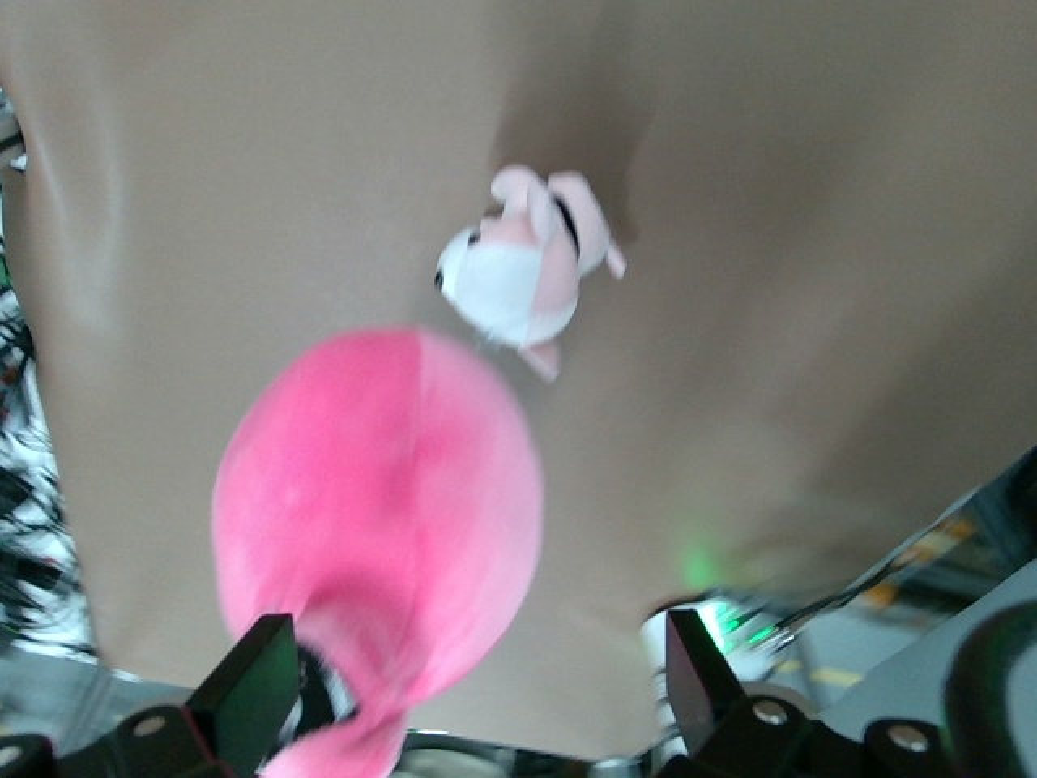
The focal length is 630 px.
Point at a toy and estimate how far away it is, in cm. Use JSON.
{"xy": [381, 503], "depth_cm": 23.7}
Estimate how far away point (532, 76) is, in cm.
52.5
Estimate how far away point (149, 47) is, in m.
0.523
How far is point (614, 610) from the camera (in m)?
1.035
